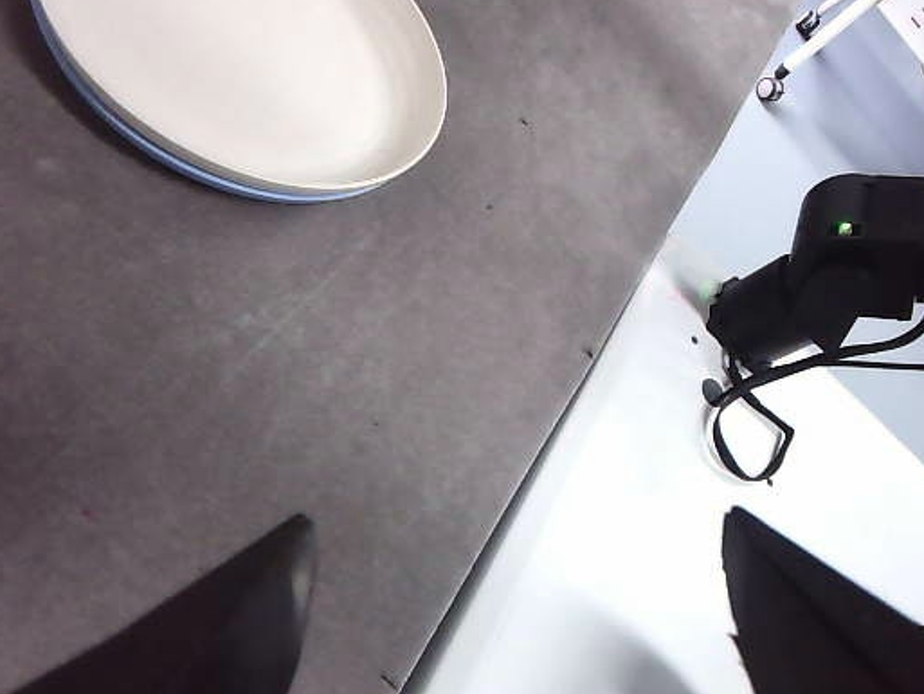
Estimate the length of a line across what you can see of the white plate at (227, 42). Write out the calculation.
Real size ~ 20.6 cm
Edges: (51, 54), (440, 54)
Size in pixels = 440 - 51 = 389 px
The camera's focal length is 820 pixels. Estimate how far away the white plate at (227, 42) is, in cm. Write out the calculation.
Depth = focal length * real size / size in pixels = 820 * 20.6 / 389 = 43.4 cm
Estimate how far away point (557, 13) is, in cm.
60.4
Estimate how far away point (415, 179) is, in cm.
46.6
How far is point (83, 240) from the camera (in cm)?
34.3
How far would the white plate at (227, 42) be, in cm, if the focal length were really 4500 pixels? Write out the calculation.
Depth = focal length * real size / size in pixels = 4500 * 20.6 / 389 = 238.3 cm
